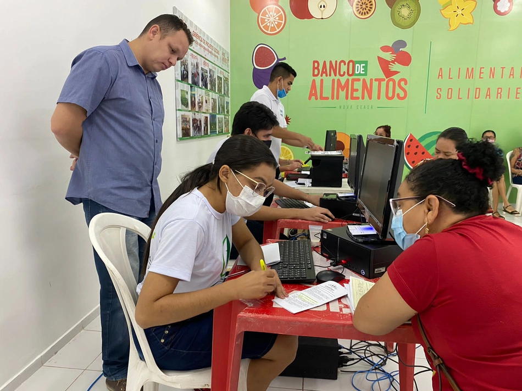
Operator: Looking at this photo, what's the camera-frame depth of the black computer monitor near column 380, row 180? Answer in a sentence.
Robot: Its depth is about 1.60 m.
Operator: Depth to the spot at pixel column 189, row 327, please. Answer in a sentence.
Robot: It's 1.39 m away.
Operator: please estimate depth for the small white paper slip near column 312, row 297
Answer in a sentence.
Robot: It's about 1.33 m away.
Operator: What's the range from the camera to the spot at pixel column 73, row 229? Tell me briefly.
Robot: About 2.19 m.
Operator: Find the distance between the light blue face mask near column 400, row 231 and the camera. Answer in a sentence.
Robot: I'd say 1.38 m.
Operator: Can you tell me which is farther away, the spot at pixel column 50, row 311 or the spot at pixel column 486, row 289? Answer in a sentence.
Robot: It would be the spot at pixel column 50, row 311.
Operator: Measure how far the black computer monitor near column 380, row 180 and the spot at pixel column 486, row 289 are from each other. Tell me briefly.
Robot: About 0.58 m, straight-line.
